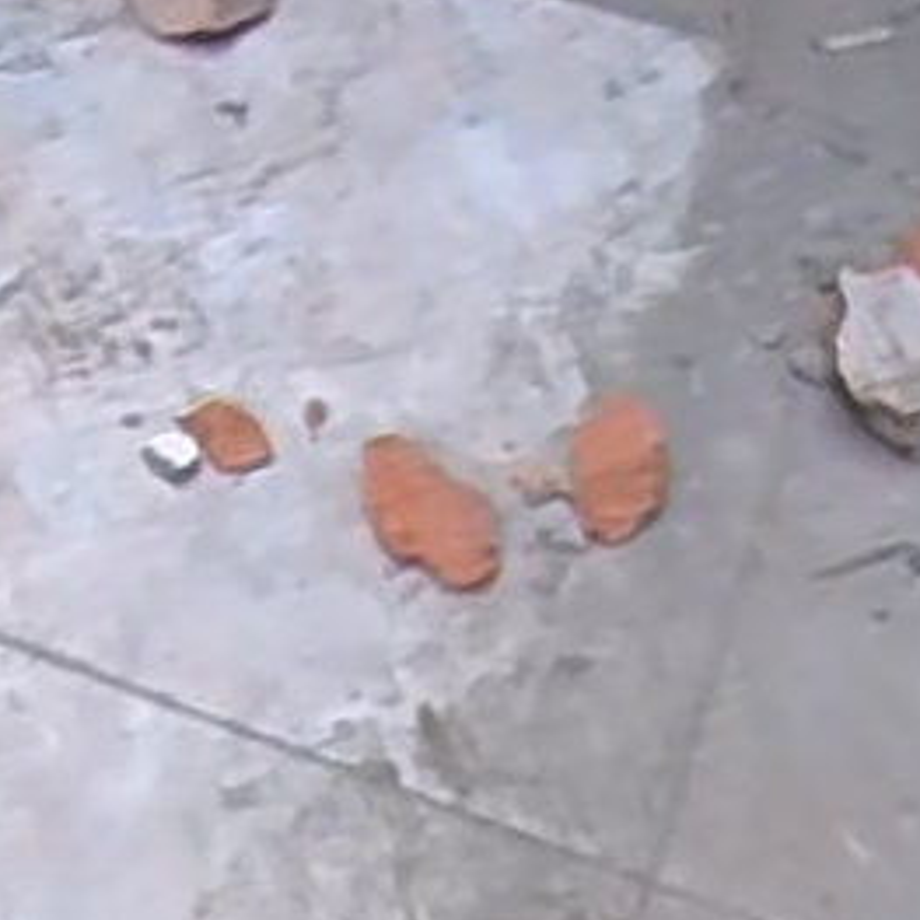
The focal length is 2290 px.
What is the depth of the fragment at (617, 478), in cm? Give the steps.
Opposite edges: (616, 394), (616, 545)
Actual size ≈ 5.4 cm
Size in pixels = 545 − 394 = 151 px
Depth = focal length × actual size / size in pixels = 2290 × 5.4 / 151 = 81.9 cm
